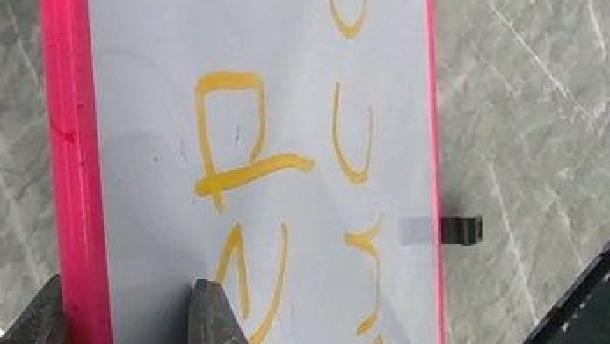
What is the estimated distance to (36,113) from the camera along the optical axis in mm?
310

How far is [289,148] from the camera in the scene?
0.19 metres

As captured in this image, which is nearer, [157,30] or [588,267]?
[157,30]

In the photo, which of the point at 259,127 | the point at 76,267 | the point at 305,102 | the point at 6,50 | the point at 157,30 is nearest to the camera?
the point at 76,267

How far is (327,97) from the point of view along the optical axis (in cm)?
22.1

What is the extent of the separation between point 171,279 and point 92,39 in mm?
46

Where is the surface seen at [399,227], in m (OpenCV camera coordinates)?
(0.035, 0.021, 0.301)

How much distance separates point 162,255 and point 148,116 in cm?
2.5

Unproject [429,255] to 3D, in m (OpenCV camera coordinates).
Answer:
(0.053, 0.037, 0.345)

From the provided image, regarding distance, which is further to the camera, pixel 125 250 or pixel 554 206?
pixel 554 206

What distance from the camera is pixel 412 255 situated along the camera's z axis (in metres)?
0.32

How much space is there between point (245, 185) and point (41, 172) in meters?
0.17

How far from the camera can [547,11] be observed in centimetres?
42.8

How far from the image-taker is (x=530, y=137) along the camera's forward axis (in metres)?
0.42

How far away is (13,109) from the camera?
30.6 cm

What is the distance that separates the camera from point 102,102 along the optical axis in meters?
0.12

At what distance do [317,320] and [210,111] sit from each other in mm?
84

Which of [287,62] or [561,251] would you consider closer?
[287,62]

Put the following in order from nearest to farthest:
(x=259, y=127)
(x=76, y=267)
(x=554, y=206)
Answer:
(x=76, y=267) → (x=259, y=127) → (x=554, y=206)

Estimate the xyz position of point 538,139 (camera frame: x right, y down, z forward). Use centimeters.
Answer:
(12.0, -1.7, 42.6)

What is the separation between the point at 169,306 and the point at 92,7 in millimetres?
54

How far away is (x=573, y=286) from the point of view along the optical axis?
0.44 m

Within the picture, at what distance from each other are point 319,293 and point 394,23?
0.12 m
